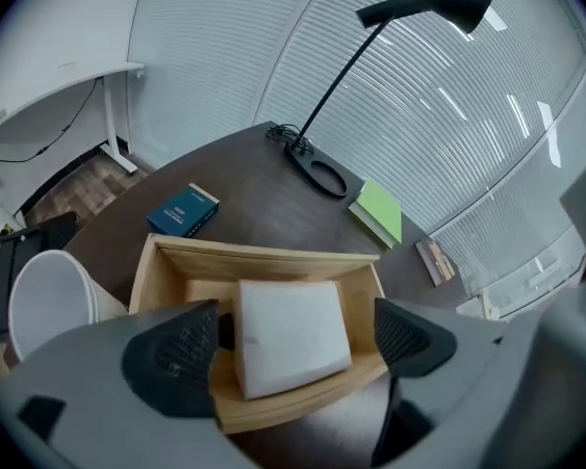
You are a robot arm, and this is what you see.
(1) checking depth order, the surface at (264, 241) or the surface at (293, 197) nearer the camera?
Solution: The surface at (264, 241)
(2) Estimate depth: the surface at (384, 235).
Solution: Roughly 35.4 centimeters
(3) Distance from the surface at (264, 241) to the surface at (265, 163)?
Solution: Roughly 19.6 centimeters
(4) Give me the range from the camera to the surface at (155, 229).
Solution: Roughly 14.8 centimeters
(5) What's the distance from my viewpoint to the surface at (265, 163)?
Solution: Roughly 32.6 centimeters
